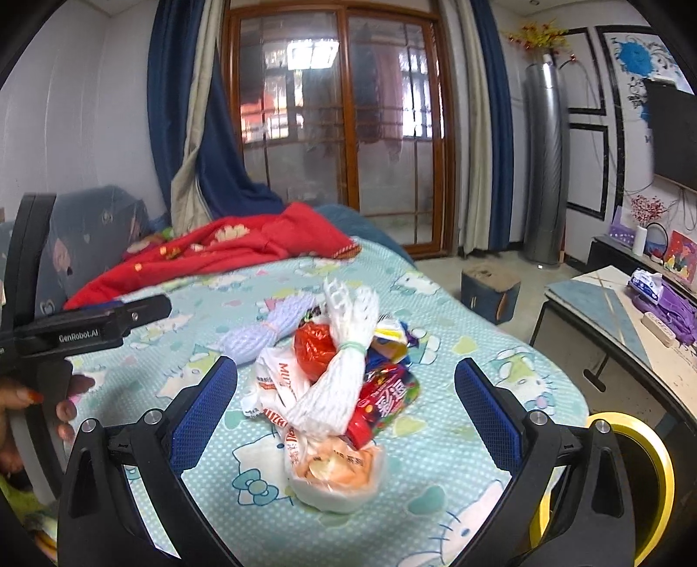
What's the camera's distance to the small box at (490,292)? (in mm) No need to be exact. Format: JSON
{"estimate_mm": 1146}
Is the white printed bag at (331,471) nearer to the point the photo was taken from than the red plastic bag at (314,349)? Format: JSON
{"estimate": true}
Please estimate how far the red plastic bag at (314,349) lies from the white printed bag at (331,471). (in mm) No need to be exact. Format: JSON
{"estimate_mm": 96}
Can you tell how far the red snack packet at (384,406) is from the camera? (in mm) No need to be exact. Format: JSON
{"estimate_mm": 211}
